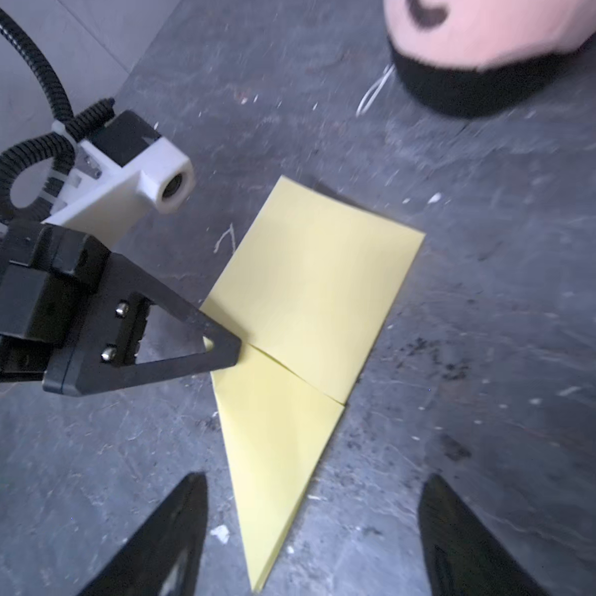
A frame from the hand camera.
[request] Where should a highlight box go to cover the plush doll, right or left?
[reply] right
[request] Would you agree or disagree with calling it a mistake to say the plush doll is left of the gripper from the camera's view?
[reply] agree
